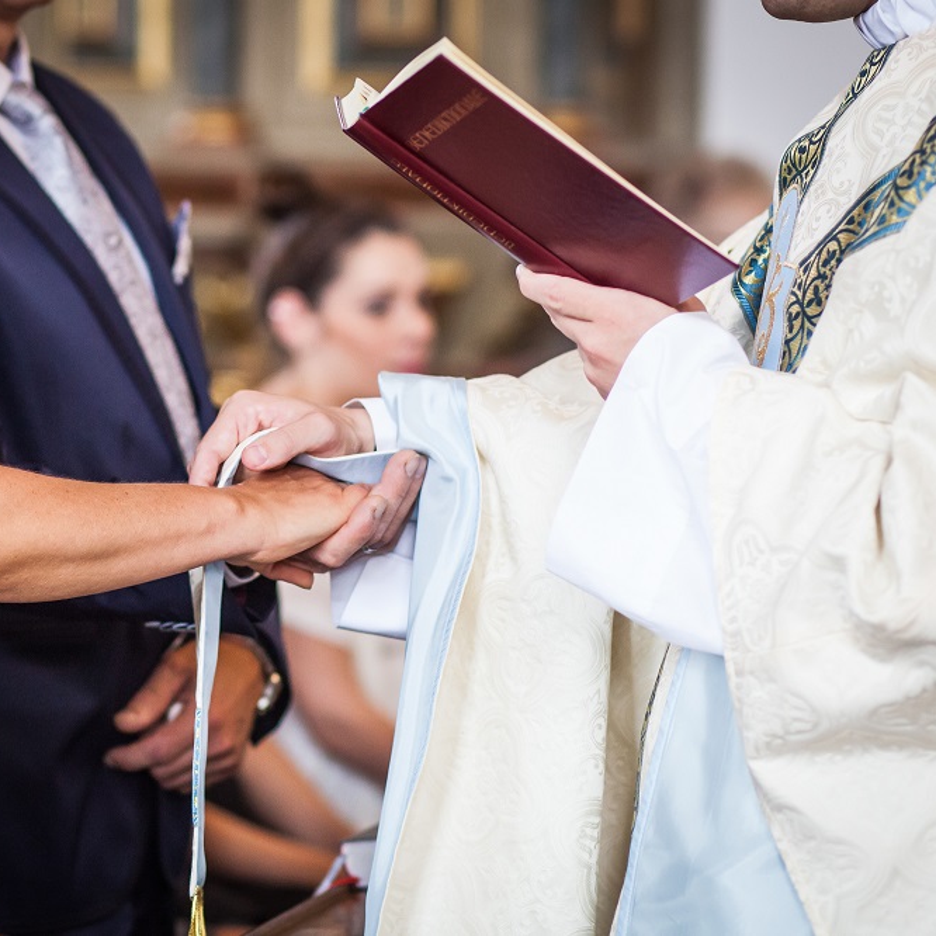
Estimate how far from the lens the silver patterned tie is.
1.70 m from the camera.
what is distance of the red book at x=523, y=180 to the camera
Roughly 1.31 m from the viewpoint.
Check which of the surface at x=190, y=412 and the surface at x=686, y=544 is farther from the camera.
The surface at x=190, y=412, by depth.
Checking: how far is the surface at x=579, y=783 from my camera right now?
It's roughly 1.43 m from the lens.
